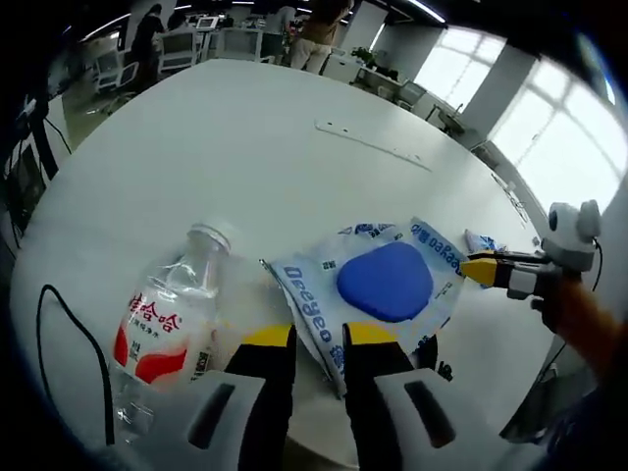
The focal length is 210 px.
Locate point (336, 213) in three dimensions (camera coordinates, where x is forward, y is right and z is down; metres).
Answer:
(0.227, 0.018, -0.022)

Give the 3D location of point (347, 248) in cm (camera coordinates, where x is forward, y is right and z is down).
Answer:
(18.9, 2.6, 1.4)

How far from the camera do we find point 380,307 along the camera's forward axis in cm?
14.8

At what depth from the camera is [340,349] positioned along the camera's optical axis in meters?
0.117

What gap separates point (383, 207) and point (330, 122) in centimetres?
23.3

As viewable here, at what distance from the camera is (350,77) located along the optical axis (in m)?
2.345

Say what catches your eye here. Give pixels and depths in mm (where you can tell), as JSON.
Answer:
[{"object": "clear water bottle", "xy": [167, 319]}, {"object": "round white table", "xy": [244, 137], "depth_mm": 259}]

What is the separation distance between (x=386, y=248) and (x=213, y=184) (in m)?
0.191

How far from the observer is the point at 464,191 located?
455 millimetres

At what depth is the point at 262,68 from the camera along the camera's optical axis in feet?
1.856

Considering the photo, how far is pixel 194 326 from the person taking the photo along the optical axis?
0.079 meters

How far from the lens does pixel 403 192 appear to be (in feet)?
1.015

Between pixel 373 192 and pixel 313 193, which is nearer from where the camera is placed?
pixel 313 193

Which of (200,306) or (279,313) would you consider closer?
(200,306)

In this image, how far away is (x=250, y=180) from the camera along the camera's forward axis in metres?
0.215

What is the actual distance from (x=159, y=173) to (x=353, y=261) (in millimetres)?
232

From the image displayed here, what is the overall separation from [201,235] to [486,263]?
0.847 ft

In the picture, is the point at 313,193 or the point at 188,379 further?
the point at 313,193
